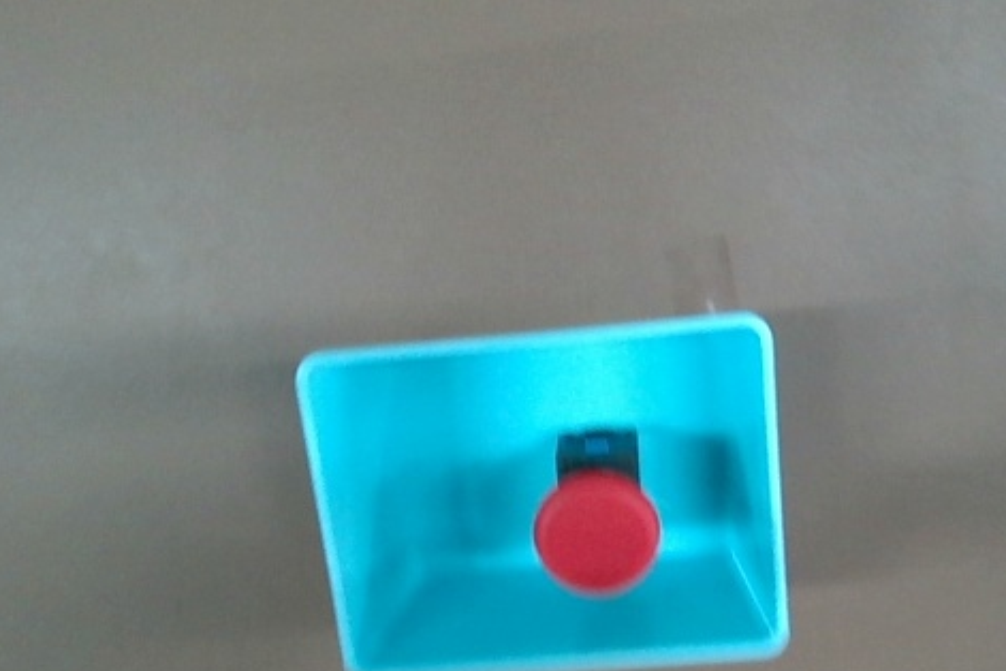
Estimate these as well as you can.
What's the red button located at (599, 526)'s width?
3.9 cm
